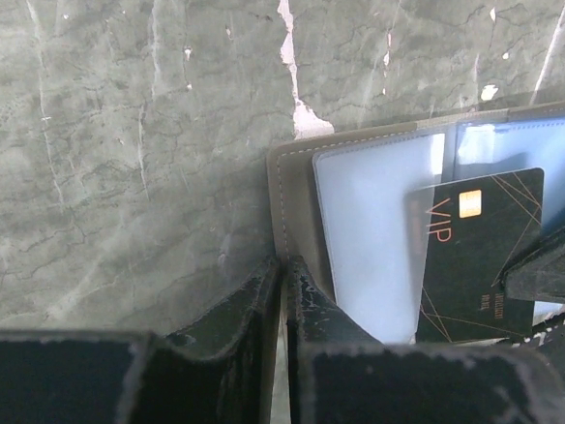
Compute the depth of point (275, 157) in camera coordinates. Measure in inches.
5.5 inches
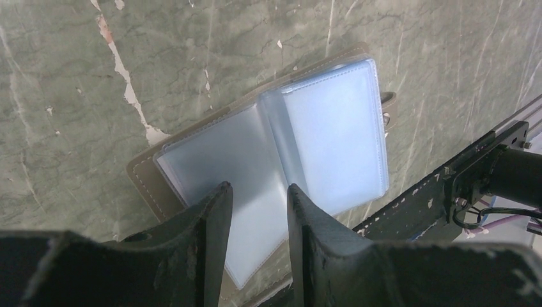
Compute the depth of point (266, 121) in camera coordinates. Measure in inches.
6.4 inches
